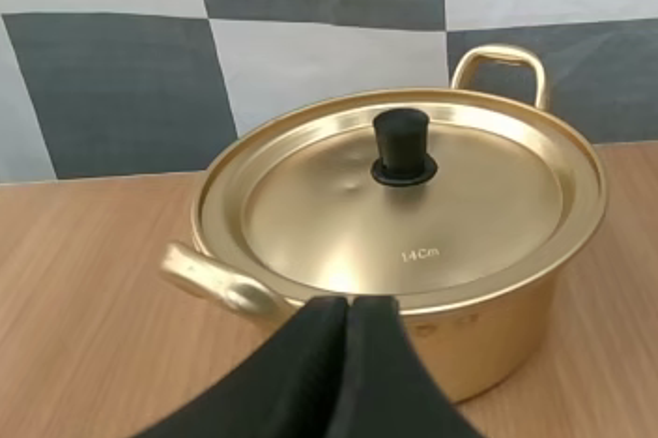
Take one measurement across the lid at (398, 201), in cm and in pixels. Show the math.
Actual size: about 16.6 cm
Endpoints: (196, 207), (603, 195)
Size in the image = sqrt((603 - 196)^2 + (207 - 195)^2) = 407 px
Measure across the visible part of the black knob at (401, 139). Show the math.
Actual size: about 3.1 cm
Endpoints: (398, 110), (406, 184)
Size in the image = sqrt((406 - 398)^2 + (184 - 110)^2) = 74 px
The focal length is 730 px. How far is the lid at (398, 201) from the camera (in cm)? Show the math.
Distance from the camera = focal length * actual size / size in the image = 730 * 16.6 / 407 = 29.8 cm
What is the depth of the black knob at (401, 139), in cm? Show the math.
Distance from the camera = focal length * actual size / size in the image = 730 * 3.1 / 74 = 30.6 cm
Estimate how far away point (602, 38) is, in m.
0.453
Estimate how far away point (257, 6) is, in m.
0.461
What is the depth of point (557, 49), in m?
0.452
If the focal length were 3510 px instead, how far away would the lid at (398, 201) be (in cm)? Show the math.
Distance from the camera = focal length * actual size / size in the image = 3510 * 16.6 / 407 = 143.2 cm
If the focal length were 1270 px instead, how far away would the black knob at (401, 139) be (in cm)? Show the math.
Distance from the camera = focal length * actual size / size in the image = 1270 * 3.1 / 74 = 53.2 cm
